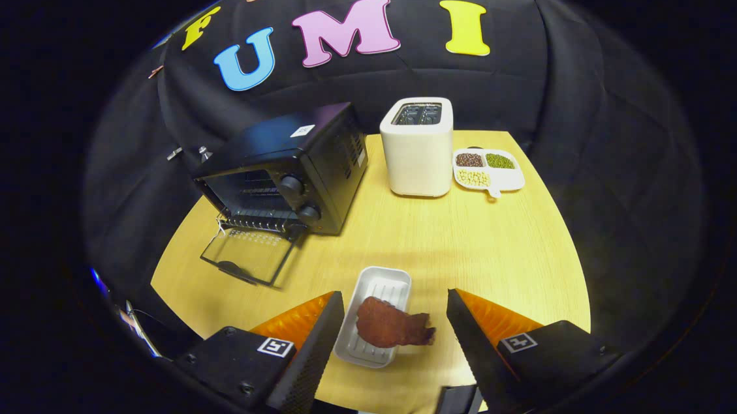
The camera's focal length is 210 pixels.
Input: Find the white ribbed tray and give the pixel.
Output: (x=375, y=291)
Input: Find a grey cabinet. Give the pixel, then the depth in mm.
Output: No grey cabinet in this image
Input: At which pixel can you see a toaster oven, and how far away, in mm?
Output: (x=281, y=173), 287 millimetres
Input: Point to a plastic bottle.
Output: No plastic bottle in this image
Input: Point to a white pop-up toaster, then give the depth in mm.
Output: (x=418, y=150), 329 millimetres
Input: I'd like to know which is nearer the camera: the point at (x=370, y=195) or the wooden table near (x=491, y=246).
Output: The wooden table near (x=491, y=246)
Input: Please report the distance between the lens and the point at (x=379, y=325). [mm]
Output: 212 millimetres
